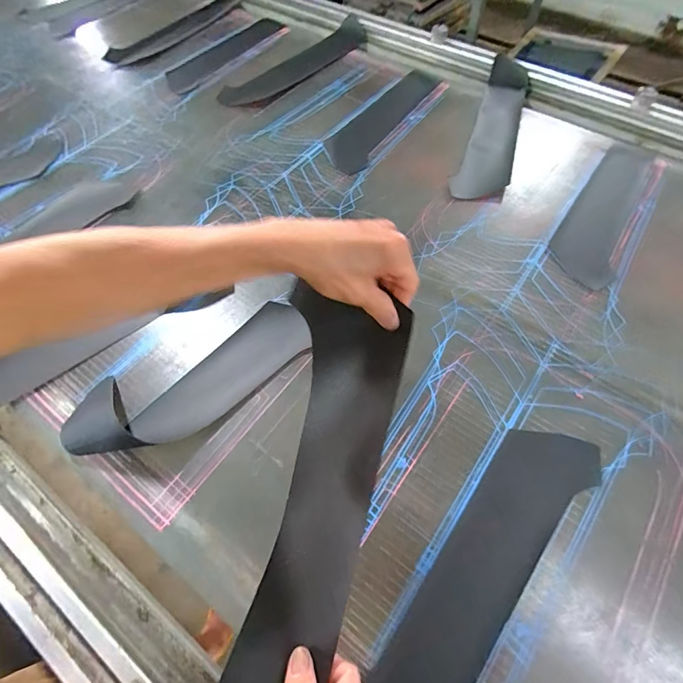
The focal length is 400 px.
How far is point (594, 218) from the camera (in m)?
0.73
